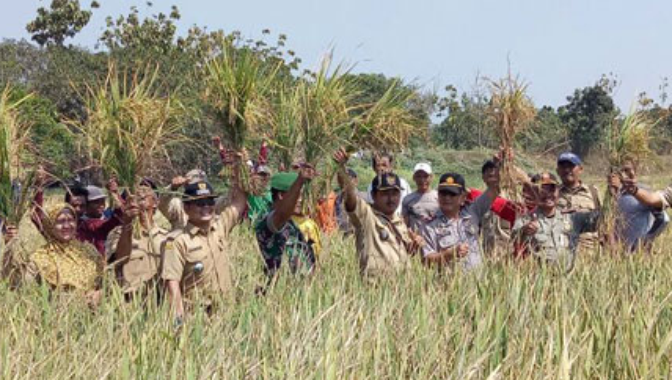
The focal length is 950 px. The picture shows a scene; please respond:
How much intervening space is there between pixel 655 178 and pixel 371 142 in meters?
23.7

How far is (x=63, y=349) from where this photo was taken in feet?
12.5

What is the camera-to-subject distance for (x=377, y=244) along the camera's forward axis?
5.75m

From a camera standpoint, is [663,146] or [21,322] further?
[663,146]

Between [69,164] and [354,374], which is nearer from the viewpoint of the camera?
[354,374]

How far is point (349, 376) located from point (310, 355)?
293 mm

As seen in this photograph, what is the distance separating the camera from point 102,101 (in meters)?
5.20

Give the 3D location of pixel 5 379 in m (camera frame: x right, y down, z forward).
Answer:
(-1.11, 0.63, 3.14)

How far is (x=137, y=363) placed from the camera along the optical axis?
11.9ft

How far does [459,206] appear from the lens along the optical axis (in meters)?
6.18

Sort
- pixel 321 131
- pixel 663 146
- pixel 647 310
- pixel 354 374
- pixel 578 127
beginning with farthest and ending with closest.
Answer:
1. pixel 578 127
2. pixel 663 146
3. pixel 321 131
4. pixel 647 310
5. pixel 354 374

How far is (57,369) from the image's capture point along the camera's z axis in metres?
3.39

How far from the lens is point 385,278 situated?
5360 millimetres

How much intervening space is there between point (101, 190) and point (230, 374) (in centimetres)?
281

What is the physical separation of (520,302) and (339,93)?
162 centimetres

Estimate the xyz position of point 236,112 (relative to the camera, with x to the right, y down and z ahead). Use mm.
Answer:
(-549, -427, 5222)

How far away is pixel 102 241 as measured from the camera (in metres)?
5.96

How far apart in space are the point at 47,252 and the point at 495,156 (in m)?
2.70

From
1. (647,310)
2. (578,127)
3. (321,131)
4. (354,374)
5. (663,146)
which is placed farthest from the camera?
(578,127)

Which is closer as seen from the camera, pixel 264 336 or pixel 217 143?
pixel 264 336

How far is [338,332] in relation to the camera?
3.97 meters

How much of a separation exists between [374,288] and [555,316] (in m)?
1.24

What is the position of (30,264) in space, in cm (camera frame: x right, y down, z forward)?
(-171, 42, 524)
